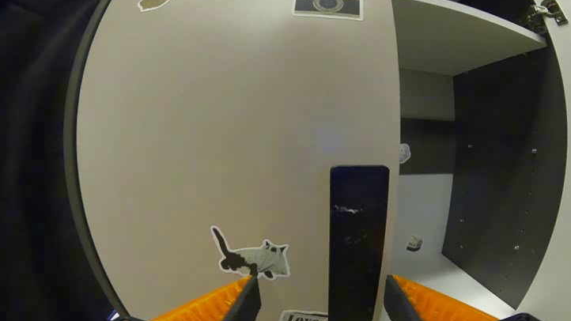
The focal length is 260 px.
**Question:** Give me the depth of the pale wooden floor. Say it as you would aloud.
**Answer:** Pale wooden floor not found.

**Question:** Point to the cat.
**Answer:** (254, 254)

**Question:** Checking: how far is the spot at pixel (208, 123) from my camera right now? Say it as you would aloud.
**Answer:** Fifteen centimetres.

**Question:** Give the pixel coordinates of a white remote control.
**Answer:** Not in frame.

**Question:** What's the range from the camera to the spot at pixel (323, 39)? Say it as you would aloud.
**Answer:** Fourteen centimetres.

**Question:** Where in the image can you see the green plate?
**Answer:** Not in view.

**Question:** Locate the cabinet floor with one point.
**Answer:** (429, 277)

